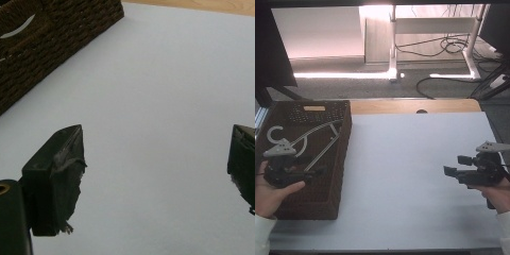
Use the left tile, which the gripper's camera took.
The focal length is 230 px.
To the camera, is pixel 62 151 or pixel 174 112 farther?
pixel 174 112

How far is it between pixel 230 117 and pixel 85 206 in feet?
0.606

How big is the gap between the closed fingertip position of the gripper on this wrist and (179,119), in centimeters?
16.8

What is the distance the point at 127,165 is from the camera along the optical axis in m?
0.256

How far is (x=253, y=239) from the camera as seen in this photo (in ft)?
0.599

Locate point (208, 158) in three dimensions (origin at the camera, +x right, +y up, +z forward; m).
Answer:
(0.083, -0.032, 0.233)

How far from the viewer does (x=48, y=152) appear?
8.1cm

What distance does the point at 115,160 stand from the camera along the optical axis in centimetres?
26.4

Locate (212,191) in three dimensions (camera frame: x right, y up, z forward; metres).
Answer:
(0.080, -0.060, 0.214)

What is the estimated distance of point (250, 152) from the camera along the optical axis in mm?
83

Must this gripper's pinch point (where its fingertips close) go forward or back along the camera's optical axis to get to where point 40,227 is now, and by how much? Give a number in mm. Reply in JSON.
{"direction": "back", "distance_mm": 37}

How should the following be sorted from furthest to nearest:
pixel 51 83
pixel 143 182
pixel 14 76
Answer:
1. pixel 51 83
2. pixel 14 76
3. pixel 143 182

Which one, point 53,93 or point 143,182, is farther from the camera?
point 53,93

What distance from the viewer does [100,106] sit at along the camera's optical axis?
32.2 cm

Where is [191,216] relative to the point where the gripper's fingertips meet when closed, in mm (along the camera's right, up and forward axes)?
(45, -74, 95)

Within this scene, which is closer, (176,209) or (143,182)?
(176,209)

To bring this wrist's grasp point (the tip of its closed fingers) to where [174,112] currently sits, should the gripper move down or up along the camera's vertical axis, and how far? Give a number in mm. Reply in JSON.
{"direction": "up", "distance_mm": 25}

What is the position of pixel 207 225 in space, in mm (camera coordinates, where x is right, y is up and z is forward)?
(70, -86, 198)

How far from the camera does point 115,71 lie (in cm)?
35.8

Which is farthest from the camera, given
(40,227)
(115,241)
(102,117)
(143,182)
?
(102,117)

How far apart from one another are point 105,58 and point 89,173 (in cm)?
20.7

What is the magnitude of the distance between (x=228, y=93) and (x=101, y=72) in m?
0.193

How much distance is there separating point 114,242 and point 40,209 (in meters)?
0.161

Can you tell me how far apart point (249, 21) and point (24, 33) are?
0.337 metres

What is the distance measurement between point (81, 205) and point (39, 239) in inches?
2.00

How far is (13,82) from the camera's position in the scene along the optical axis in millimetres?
361

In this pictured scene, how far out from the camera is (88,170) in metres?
0.266
